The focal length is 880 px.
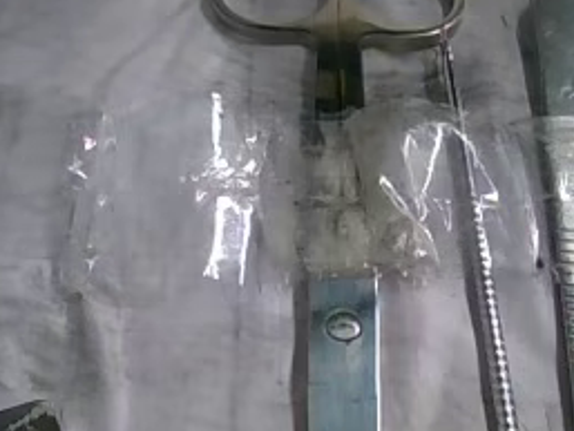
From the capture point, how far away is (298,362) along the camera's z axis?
0.106 metres

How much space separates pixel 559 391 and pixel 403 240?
0.028 meters

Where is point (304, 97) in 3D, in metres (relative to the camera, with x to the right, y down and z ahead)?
(0.003, -0.018, 0.140)

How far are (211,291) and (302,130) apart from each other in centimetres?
3.3

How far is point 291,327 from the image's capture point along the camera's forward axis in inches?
4.31

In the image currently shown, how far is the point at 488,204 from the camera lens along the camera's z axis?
0.122 metres

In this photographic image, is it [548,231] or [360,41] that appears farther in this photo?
[360,41]

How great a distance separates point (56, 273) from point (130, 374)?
1.8 centimetres

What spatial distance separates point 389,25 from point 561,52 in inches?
1.10

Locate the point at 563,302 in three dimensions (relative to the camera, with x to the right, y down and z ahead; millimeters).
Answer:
(35, 11, 112)

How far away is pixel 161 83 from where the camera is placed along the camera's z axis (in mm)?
140

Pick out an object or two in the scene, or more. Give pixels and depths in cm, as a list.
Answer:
- probe (503, 427): 10.0 cm

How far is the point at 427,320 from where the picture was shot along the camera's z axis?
0.109 meters

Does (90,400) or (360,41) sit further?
(360,41)

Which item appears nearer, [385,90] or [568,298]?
[568,298]

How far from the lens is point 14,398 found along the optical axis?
0.335ft

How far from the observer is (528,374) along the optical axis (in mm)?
105

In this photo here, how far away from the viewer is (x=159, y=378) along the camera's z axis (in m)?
0.104
